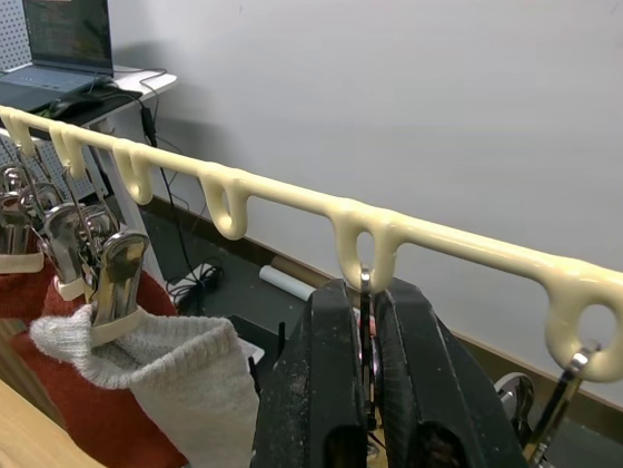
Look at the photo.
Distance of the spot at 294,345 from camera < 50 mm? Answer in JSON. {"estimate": false}
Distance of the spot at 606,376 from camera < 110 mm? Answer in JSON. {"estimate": true}
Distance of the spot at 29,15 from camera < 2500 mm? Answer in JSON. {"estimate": true}
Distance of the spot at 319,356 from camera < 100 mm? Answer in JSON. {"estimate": true}
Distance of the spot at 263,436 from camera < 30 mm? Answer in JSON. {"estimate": false}
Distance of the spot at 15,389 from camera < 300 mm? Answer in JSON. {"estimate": false}
